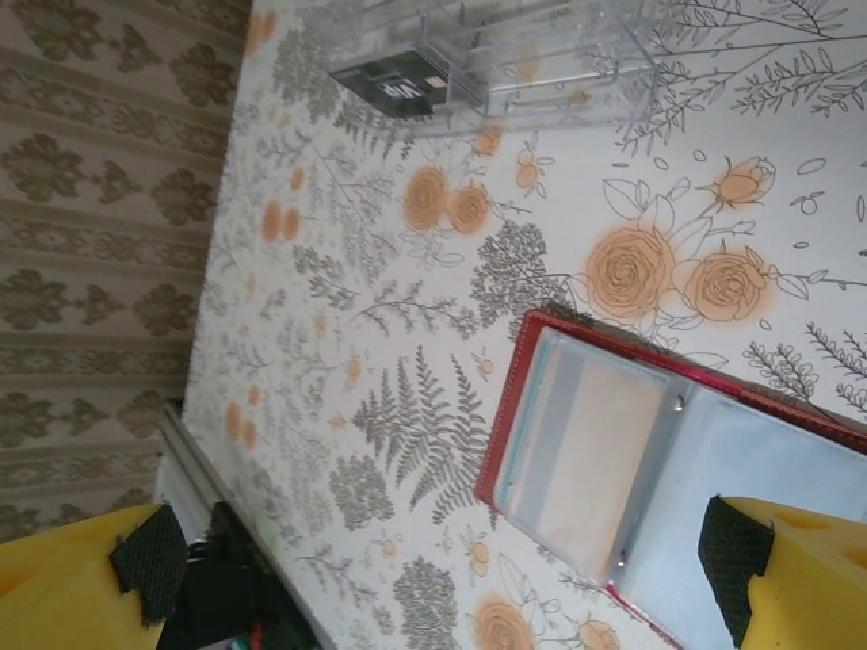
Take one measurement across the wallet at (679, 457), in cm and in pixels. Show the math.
Actual span ≈ 10.1 cm
Edges: (623, 602), (713, 373)
Apparent span = sqrt((713 - 623)^2 + (602 - 373)^2) = 246 px
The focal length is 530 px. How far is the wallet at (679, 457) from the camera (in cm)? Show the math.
Depth = focal length * actual span / apparent span = 530 * 10.1 / 246 = 21.8 cm
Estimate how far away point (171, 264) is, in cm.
64.5
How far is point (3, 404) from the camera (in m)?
0.576
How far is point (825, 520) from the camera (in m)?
0.079
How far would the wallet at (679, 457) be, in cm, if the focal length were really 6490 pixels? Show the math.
Depth = focal length * actual span / apparent span = 6490 * 10.1 / 246 = 266.5 cm
